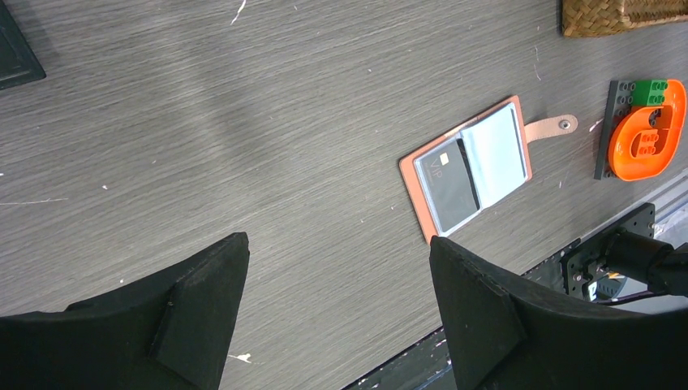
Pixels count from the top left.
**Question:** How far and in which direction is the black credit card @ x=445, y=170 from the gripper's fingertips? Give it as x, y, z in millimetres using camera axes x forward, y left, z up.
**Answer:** 206, -106, 44

